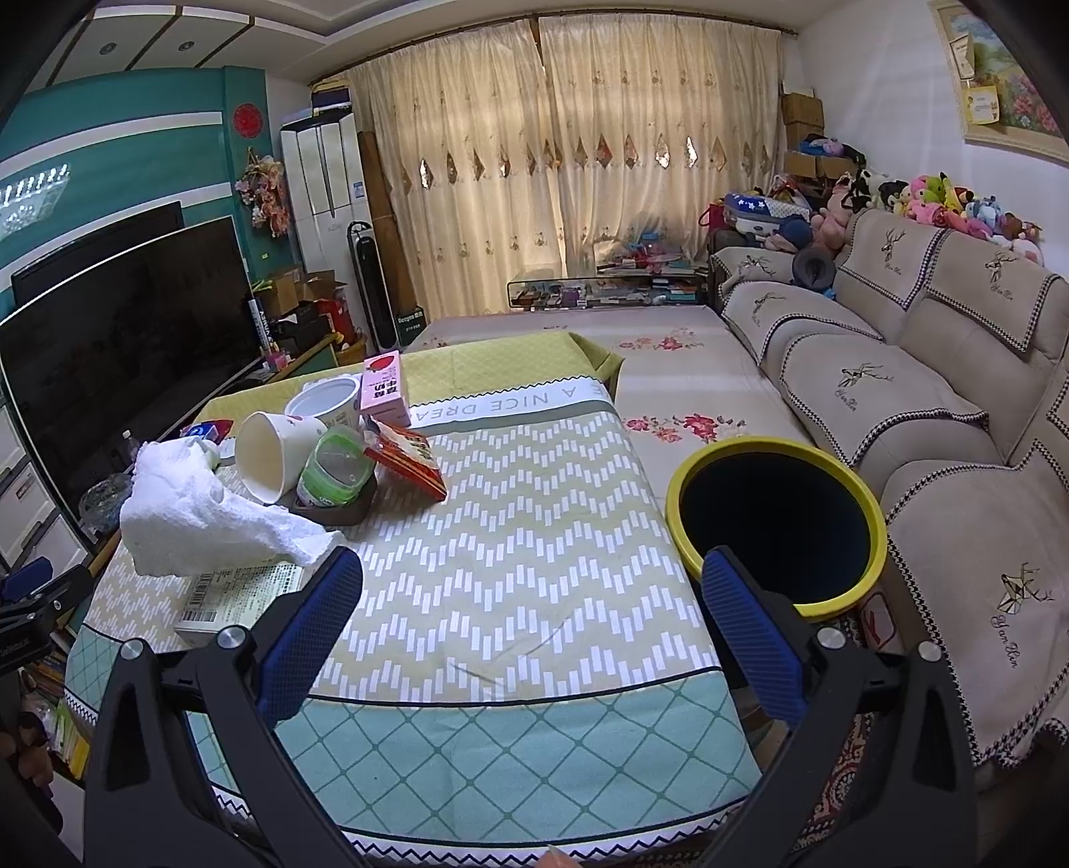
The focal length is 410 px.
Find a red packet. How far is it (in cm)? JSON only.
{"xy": [402, 450], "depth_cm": 32.4}
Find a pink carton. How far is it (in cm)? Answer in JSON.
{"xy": [384, 396], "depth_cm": 42.1}
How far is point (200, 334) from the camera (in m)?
1.454
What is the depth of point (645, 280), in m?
2.420
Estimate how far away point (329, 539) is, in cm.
27.2
